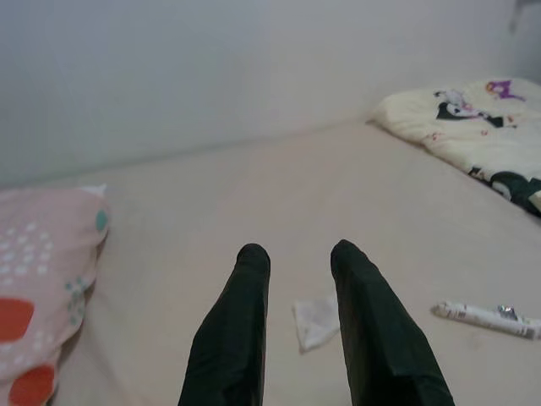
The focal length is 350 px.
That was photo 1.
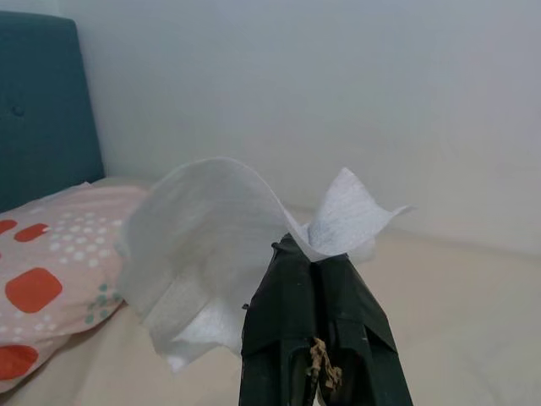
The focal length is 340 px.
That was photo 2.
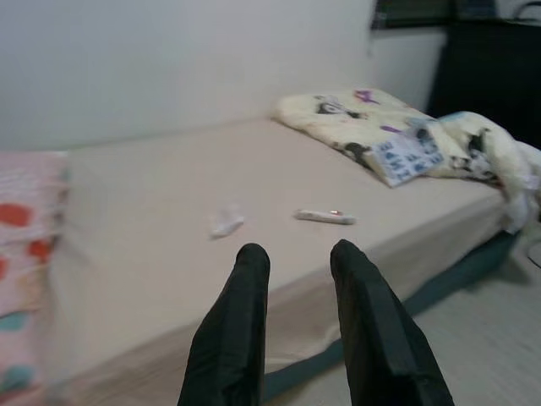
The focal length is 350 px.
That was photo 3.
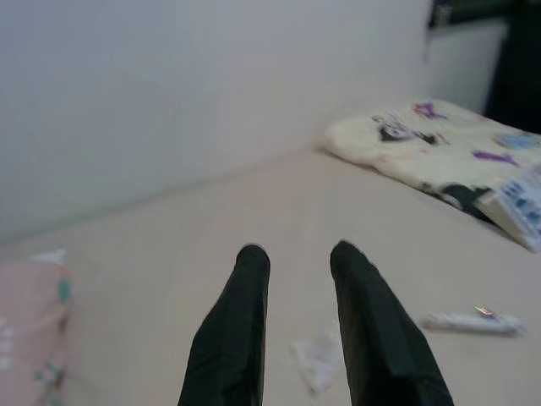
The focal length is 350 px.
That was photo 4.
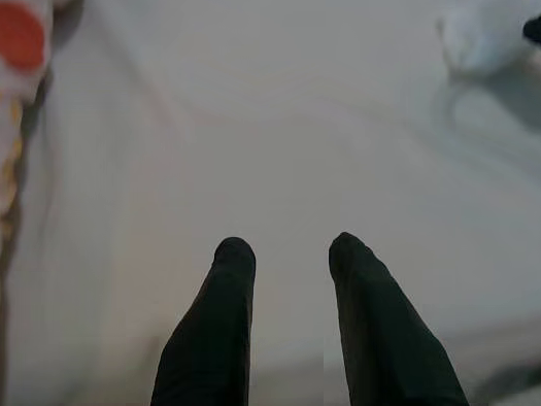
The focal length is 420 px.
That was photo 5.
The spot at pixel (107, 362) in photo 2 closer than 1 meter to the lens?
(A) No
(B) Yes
(B) Yes
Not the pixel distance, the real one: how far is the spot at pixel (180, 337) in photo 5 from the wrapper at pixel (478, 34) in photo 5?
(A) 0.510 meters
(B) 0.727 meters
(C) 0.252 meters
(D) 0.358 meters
(D) 0.358 meters
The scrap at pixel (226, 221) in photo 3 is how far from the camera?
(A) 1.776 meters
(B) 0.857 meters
(B) 0.857 meters
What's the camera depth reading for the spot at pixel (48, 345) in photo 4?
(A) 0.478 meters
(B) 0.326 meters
(A) 0.478 meters
